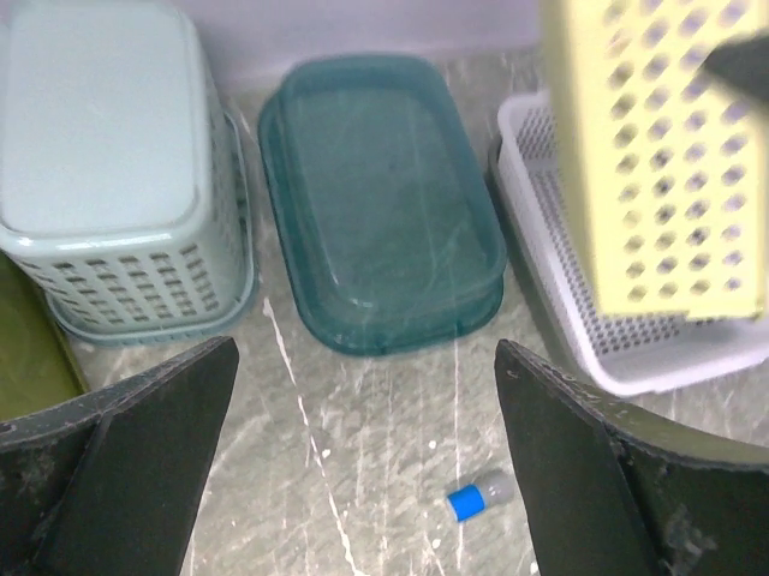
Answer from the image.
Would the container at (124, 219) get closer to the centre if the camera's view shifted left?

Yes

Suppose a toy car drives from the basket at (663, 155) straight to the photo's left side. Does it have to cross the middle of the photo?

Yes

